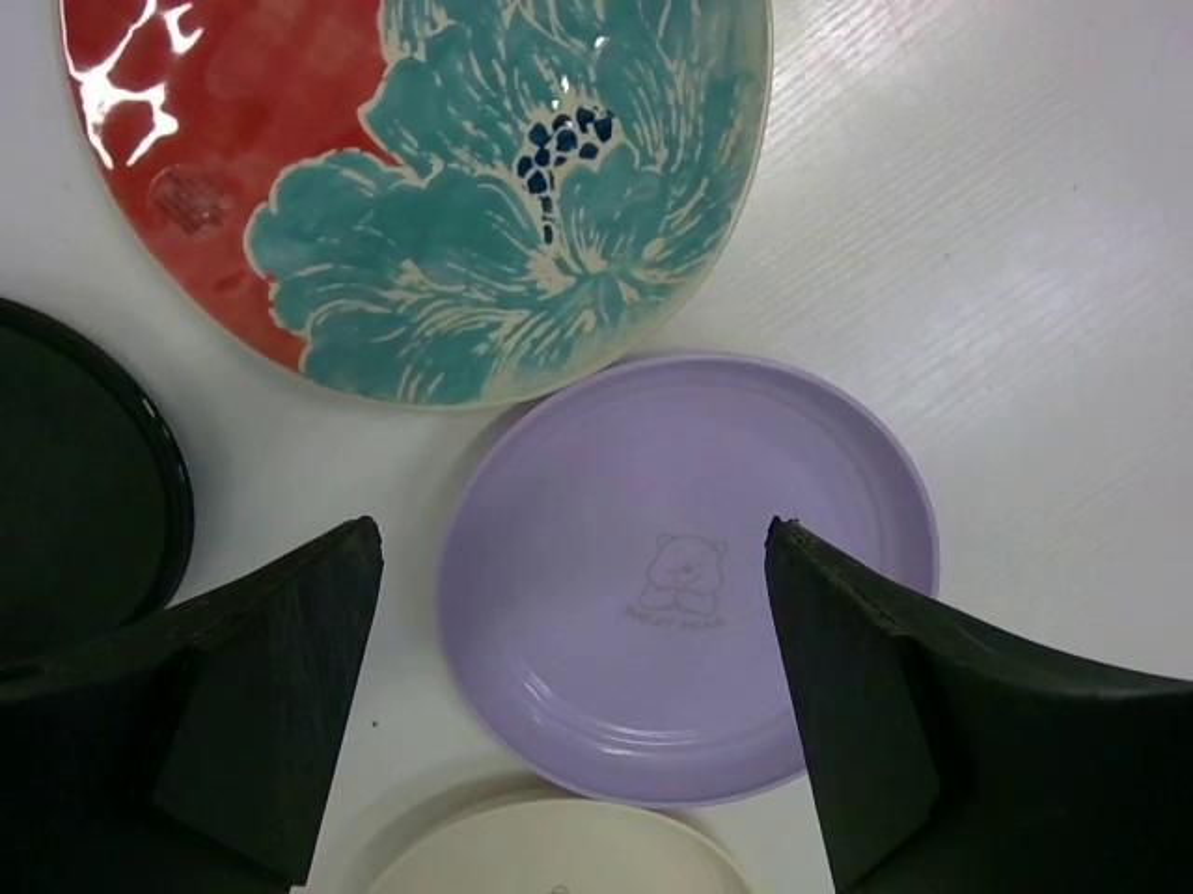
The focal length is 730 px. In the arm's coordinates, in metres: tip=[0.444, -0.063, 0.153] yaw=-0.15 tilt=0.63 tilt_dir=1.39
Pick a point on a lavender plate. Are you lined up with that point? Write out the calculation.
Lavender plate: pixel (610, 647)
Where the gripper would land if lowered vertically: (576, 413)
Error right in the picture ≈ 0.013 m
Error up in the picture ≈ -0.106 m
Picture right, in the arm's axes = (cos(yaw), sin(yaw)) = (cos(-0.15), sin(-0.15)) = (0.989, -0.149)
Picture up, in the arm's axes = (-sin(yaw), cos(yaw)) = (0.149, 0.989)
Move = error right × picture right + error up × picture up = 0.013 × (0.989, -0.149) + (-0.106) × (0.149, 0.989) = (-0.003, -0.107) m
Target = tip + move = (0.444, -0.063) + (-0.003, -0.107) = (0.441, -0.170) m
Distance to move = √((-0.003)² + (-0.107)²) = 0.107 m
Lined up (within 0.02 m)? 0.107 ≥ 0.02, so no
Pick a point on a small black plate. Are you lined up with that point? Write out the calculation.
Small black plate: pixel (97, 503)
Where the gripper would land if lowered vertically: (576, 413)
Error right in the picture ≈ -0.180 m
Error up in the picture ≈ -0.030 m
Picture right, in the arm's axes = (cos(yaw), sin(yaw)) = (cos(-0.15), sin(-0.15)) = (0.989, -0.149)
Picture up, in the arm's axes = (-sin(yaw), cos(yaw)) = (0.149, 0.989)
Move = error right × picture right + error up × picture up = -0.180 × (0.989, -0.149) + (-0.030) × (0.149, 0.989) = (-0.182, -0.003) m
Target = tip + move = (0.444, -0.063) + (-0.182, -0.003) = (0.262, -0.066) m
Distance to move = √((-0.182)² + (-0.003)²) = 0.182 m
Lined up (within 0.02 m)? 0.182 ≥ 0.02, so no
